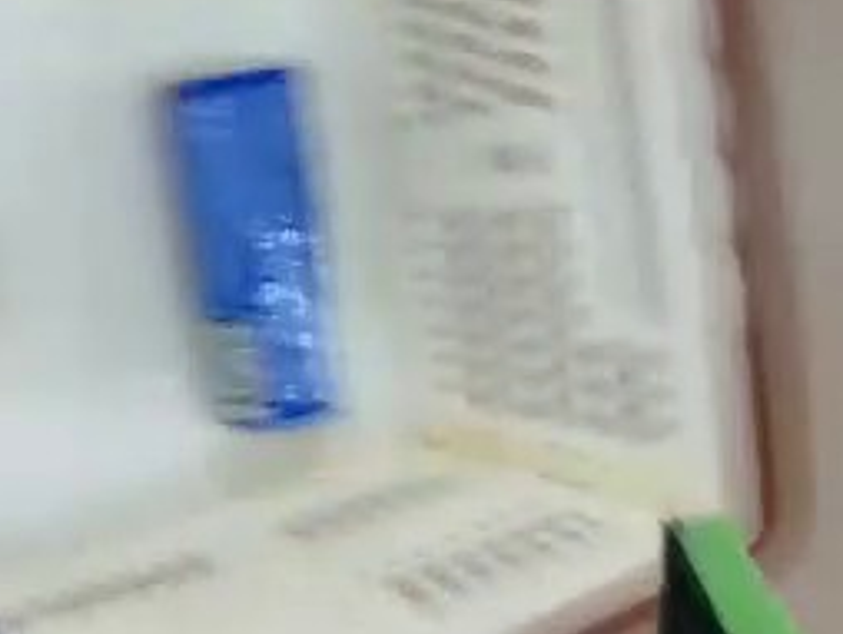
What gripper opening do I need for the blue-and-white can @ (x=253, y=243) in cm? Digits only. 5.7
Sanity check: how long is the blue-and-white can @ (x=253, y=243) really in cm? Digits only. 14.0
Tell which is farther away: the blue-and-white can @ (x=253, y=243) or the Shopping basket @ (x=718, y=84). blue-and-white can
